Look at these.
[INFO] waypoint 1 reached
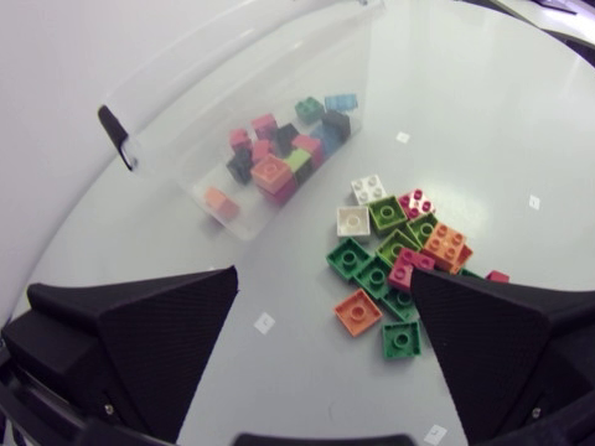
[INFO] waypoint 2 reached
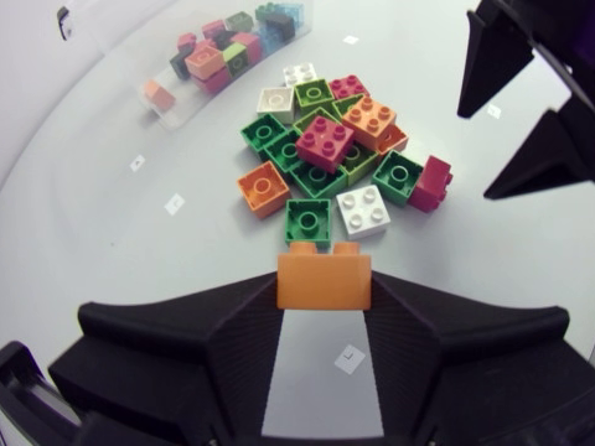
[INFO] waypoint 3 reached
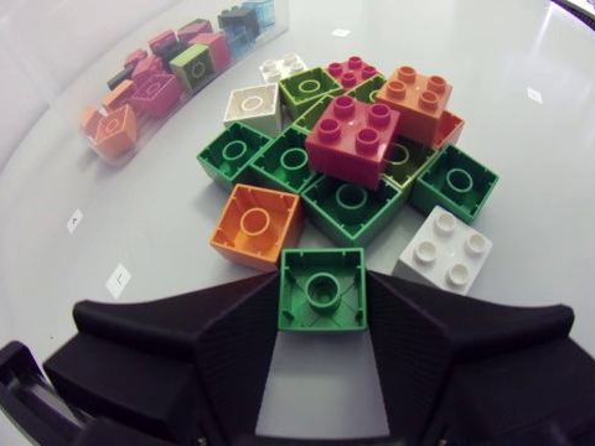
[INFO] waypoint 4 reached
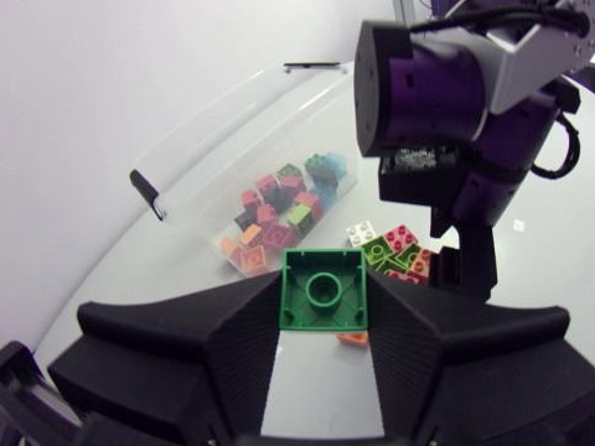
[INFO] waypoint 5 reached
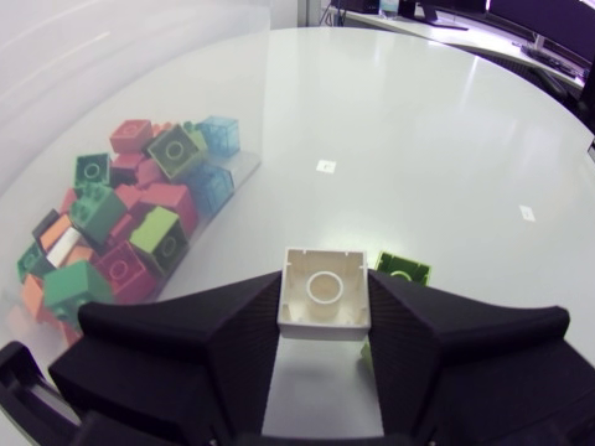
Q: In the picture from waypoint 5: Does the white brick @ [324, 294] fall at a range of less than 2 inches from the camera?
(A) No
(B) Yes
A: (A)
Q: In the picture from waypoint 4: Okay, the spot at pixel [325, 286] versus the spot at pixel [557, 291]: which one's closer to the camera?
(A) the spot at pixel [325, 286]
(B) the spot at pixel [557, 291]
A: (A)
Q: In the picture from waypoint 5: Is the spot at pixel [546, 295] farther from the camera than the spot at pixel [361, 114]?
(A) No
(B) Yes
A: (A)
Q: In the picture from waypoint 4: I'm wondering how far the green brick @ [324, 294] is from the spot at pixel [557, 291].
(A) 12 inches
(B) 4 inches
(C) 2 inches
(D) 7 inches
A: (A)
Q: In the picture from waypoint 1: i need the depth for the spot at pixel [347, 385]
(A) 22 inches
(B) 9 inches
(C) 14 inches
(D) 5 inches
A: (B)
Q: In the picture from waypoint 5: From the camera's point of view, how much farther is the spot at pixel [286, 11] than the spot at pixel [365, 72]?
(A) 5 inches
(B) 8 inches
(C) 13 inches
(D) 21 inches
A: (D)
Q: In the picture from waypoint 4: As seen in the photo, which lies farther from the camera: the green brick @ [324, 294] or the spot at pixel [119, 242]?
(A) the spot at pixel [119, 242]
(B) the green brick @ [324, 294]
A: (A)
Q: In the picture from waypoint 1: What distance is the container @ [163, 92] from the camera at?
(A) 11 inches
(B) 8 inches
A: (A)
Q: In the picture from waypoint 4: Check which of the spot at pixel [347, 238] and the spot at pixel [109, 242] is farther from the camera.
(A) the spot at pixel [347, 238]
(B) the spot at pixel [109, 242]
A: (B)
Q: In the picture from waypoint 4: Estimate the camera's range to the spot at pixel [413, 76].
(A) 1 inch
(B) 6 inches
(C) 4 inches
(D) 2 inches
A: (C)
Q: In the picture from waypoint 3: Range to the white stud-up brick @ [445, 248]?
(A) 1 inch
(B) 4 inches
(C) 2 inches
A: (B)
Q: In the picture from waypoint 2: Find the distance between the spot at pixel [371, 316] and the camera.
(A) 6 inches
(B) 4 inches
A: (B)
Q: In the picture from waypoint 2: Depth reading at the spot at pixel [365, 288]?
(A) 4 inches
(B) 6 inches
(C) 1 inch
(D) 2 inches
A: (A)
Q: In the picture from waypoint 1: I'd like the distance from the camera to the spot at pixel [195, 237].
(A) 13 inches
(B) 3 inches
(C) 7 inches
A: (A)
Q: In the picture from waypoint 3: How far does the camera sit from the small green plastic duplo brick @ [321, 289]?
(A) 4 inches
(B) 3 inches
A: (A)
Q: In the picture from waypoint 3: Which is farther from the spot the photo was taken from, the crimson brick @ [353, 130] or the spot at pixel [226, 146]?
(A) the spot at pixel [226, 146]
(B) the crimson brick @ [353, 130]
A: (A)
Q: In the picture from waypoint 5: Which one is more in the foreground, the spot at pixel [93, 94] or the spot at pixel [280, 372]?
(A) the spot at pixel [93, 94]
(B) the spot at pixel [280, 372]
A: (A)
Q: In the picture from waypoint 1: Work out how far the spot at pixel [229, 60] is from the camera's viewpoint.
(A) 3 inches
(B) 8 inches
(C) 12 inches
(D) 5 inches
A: (C)
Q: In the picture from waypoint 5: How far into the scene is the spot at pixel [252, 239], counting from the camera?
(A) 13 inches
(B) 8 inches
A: (B)
